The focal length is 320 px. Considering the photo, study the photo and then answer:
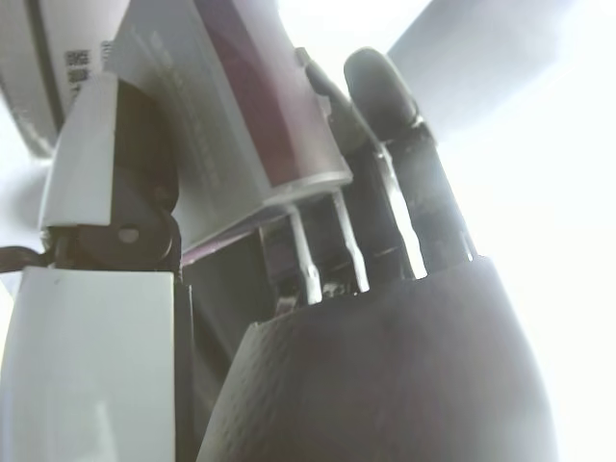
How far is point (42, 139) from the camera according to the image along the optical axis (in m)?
0.136

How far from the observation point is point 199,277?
866mm
